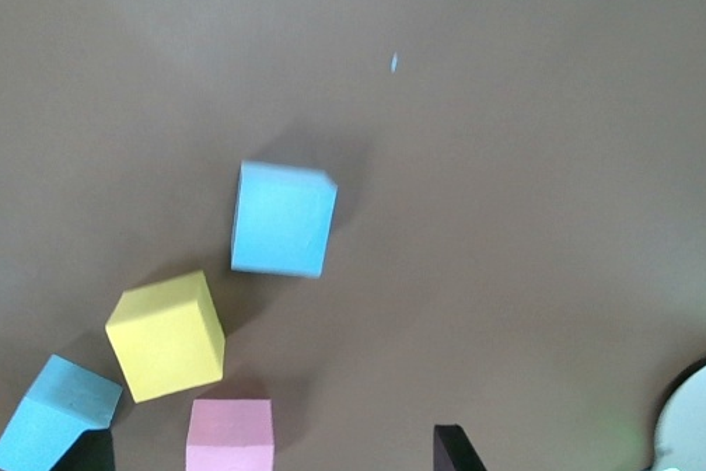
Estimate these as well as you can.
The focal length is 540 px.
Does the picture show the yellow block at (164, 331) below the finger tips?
No.

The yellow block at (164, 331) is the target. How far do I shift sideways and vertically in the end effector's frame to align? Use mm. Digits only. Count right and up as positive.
-83, -23

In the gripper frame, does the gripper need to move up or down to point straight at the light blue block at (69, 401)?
down

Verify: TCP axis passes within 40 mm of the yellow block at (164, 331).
No.

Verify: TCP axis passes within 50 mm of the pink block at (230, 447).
No.

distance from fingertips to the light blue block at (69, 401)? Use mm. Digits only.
270

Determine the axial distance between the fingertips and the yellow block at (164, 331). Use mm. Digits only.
192

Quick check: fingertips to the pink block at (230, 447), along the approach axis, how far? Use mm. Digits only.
208

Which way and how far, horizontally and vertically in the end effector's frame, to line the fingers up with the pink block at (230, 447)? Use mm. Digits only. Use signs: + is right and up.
-44, -113

